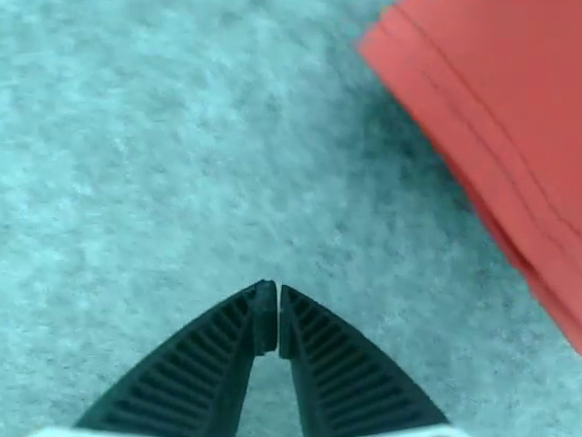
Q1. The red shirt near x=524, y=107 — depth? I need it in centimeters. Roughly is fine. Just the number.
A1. 12

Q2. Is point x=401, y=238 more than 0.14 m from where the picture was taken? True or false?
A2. True

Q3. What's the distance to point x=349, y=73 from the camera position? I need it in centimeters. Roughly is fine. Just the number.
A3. 16

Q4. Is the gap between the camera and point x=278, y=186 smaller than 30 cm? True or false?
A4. True

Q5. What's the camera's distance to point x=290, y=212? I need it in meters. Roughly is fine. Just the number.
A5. 0.18

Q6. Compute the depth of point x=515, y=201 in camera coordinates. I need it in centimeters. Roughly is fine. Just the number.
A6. 13

